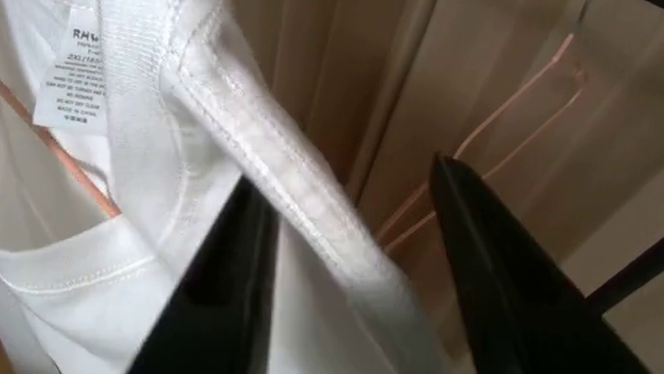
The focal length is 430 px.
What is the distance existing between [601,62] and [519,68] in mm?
115

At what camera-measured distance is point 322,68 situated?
0.977 m

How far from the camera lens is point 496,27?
660 millimetres

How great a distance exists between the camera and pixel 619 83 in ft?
1.884

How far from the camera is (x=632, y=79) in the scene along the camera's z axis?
0.561 metres

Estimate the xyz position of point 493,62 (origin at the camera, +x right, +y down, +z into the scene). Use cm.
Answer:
(26.0, -20.1, 68.9)

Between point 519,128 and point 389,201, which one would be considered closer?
point 519,128

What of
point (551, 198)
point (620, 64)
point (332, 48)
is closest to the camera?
point (620, 64)

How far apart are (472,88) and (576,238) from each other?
30.7 cm

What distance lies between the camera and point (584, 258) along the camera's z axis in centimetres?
71.7

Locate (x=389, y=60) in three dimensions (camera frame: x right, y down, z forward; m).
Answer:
(0.111, -0.245, 0.832)

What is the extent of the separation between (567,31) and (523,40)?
0.064 metres

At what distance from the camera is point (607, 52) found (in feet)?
1.864

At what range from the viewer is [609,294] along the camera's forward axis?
0.373 meters

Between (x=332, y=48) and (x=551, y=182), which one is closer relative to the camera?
(x=551, y=182)

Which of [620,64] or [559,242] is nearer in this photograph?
[620,64]

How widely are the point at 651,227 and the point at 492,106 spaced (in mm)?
297

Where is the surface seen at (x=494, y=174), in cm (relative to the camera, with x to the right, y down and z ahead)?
(29.5, -2.2, 77.7)

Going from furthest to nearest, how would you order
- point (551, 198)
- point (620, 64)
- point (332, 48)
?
1. point (332, 48)
2. point (551, 198)
3. point (620, 64)

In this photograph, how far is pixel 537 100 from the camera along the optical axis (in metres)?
0.665

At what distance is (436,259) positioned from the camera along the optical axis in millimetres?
977

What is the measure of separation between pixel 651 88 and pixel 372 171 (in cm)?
56.9

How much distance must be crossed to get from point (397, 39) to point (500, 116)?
0.778 feet
